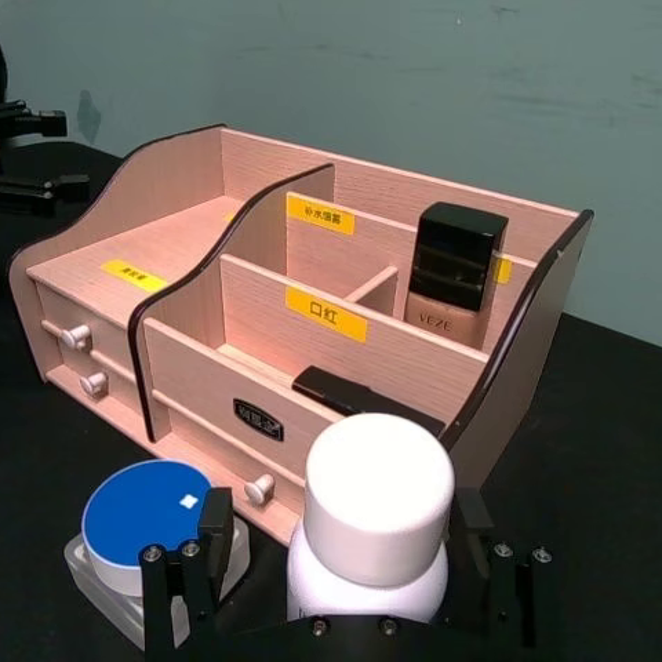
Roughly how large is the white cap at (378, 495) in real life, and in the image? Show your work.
True size ≈ 4.0 cm
Edges: (374, 585), (383, 414)
Size in the image = sqrt((383 - 374)^2 + (585 - 414)^2) = 171 px
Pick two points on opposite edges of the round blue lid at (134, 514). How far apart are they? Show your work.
True size ≈ 5.2 cm
Edges: (85, 538), (207, 481)
Size in the image = sqrt((207 - 85)^2 + (538 - 481)^2) = 135 px
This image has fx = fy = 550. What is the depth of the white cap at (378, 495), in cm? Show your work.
Depth = focal length * true size / size in the image = 550 * 4.0 / 171 = 12.9 cm
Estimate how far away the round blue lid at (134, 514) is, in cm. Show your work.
Depth = focal length * true size / size in the image = 550 * 5.2 / 135 = 21.2 cm
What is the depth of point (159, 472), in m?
0.238
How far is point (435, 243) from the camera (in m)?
0.254
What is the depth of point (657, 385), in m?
0.385
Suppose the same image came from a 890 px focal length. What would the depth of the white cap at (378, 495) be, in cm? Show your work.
Depth = focal length * true size / size in the image = 890 * 4.0 / 171 = 20.8 cm
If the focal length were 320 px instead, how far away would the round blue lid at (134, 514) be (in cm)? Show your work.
Depth = focal length * true size / size in the image = 320 * 5.2 / 135 = 12.3 cm
